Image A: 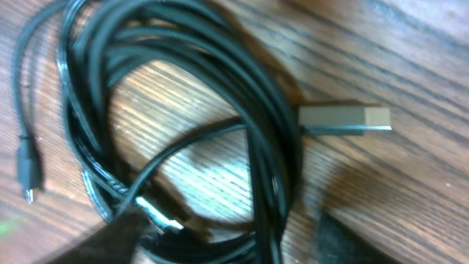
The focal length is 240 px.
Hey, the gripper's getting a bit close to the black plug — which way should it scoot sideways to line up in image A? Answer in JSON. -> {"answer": "left"}
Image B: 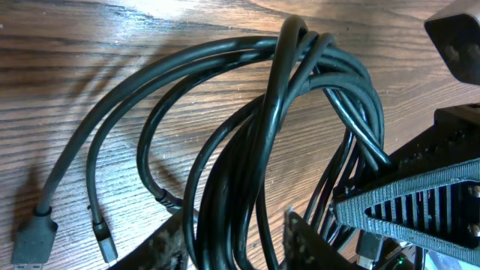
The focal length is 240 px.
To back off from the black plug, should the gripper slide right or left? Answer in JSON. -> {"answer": "right"}
